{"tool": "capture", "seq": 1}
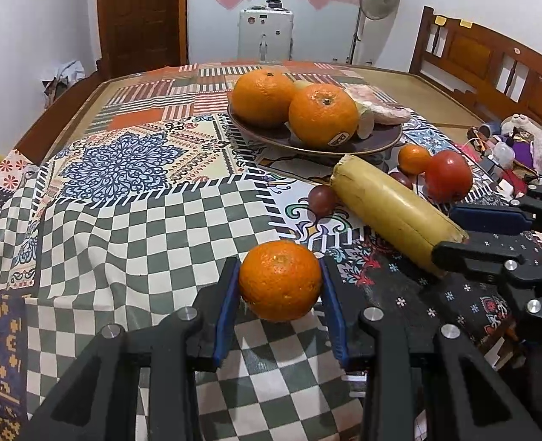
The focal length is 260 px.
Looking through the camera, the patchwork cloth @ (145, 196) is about 8 in away.
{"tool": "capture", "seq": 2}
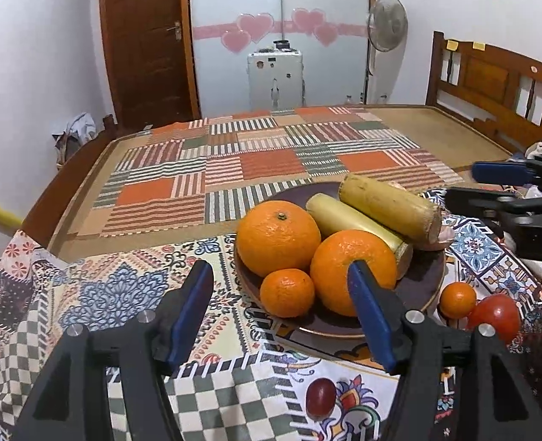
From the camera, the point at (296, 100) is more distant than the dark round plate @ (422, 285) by 56 in.
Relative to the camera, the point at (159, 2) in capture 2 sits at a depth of 64 in.
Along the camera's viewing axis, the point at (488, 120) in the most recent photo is 37 in out.
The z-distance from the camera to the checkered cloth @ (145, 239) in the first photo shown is 7 in.
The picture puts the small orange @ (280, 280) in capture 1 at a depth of 4 in.
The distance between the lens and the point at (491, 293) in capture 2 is 7 in.
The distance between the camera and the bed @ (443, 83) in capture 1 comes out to 47 in.
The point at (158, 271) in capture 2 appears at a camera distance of 10 in.
